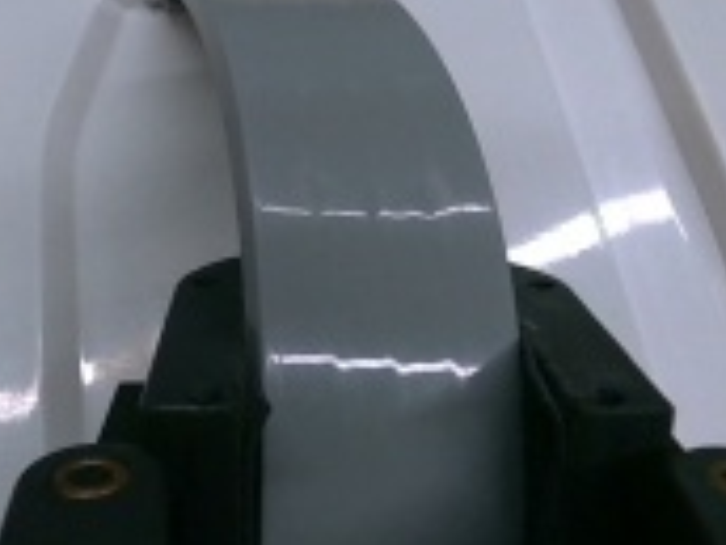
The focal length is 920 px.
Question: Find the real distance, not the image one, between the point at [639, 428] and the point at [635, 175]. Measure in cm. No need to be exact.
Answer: 8 cm

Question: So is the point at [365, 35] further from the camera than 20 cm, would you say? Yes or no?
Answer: No

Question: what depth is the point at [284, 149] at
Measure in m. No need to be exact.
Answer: 0.09 m

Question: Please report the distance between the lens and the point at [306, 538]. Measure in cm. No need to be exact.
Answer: 8 cm

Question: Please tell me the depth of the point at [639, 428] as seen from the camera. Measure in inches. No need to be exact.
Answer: 3 in

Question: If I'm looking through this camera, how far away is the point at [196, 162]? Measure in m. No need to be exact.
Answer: 0.15 m

